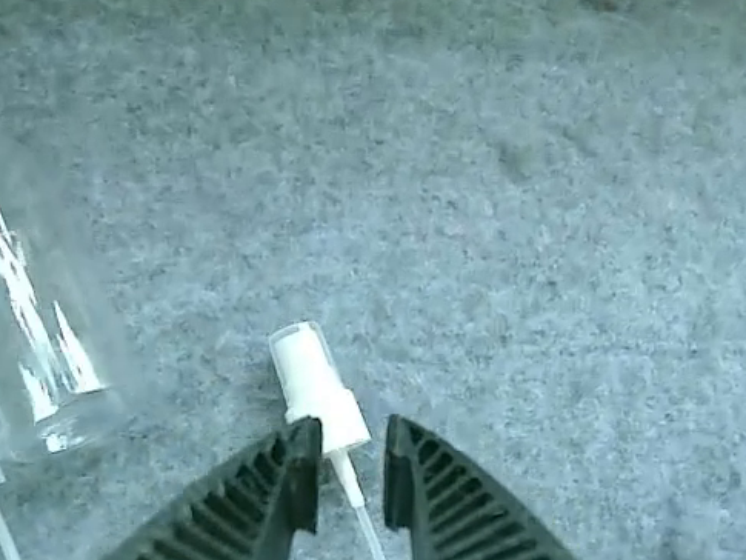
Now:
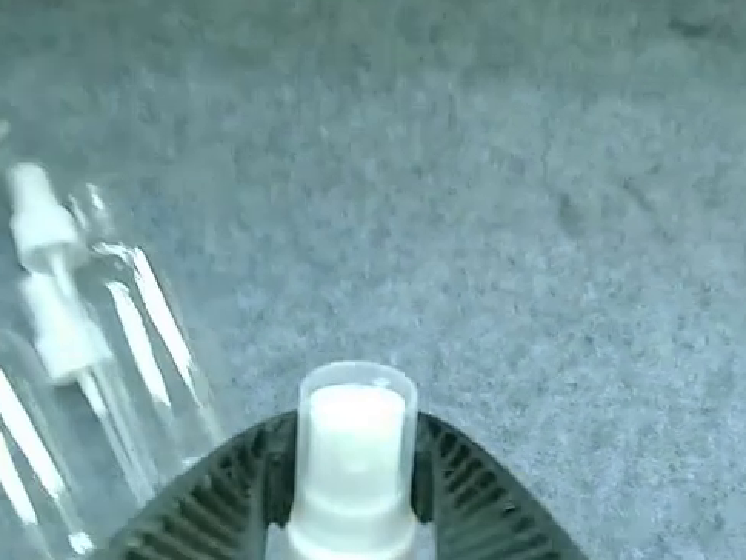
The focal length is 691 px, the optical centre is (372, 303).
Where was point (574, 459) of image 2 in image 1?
[555, 414]
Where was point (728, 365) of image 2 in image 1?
[708, 304]
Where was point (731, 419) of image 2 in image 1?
[723, 360]
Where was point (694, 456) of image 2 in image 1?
[691, 403]
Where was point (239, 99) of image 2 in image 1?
[138, 57]
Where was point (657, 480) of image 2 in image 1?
[655, 432]
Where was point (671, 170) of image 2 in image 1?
[605, 120]
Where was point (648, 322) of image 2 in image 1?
[612, 264]
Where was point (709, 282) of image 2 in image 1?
[669, 223]
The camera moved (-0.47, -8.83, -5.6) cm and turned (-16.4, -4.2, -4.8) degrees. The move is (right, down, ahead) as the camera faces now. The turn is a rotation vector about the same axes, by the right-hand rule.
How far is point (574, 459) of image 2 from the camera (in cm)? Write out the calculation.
In image 1: (555, 414)
Lens distortion: small
With the camera's turn undone = (555, 414) rotated by (16.4, 4.2, 4.8) degrees = (607, 233)
Disparity in y = 233 − 459 = -226 px
Pixels from centre = 233 − 303 = -70 px
Depth = (focal length × move down − pixels from centre × move ahead) / disparity = (691 × (-8.83) − (-70) × (-5.6)) / (-226) = (-6101.53 − 392) / (-226) = -6493.53 / (-226) = 28.7 cm
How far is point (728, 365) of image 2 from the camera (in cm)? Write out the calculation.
In image 1: (708, 304)
Lens distortion: small
With the camera's turn undone = (708, 304) rotated by (16.4, 4.2, 4.8) degrees = (794, 130)
Disparity in y = 130 − 365 = -235 px
Pixels from centre = 130 − 303 = -173 px
Depth = (focal length × move down − pixels from centre × move ahead) / disparity = (691 × (-8.83) − (-173) × (-5.6)) / (-235) = (-6101.53 − 968.8) / (-235) = -7070.33 / (-235) = 30.1 cm
